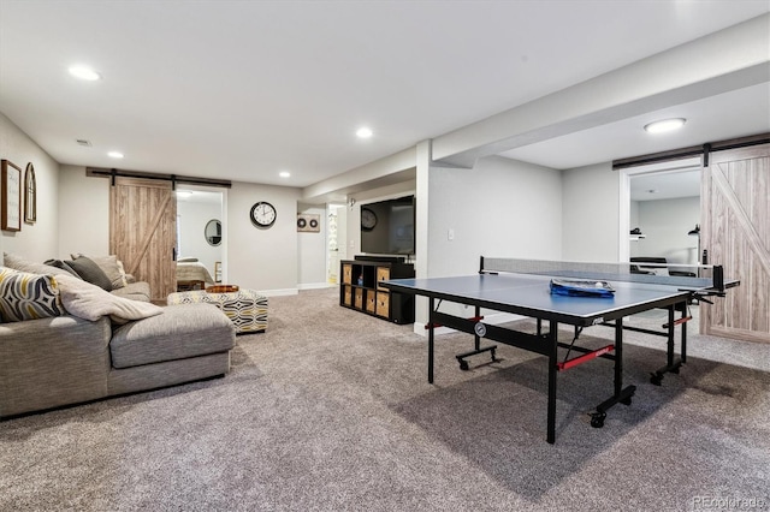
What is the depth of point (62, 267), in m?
3.572
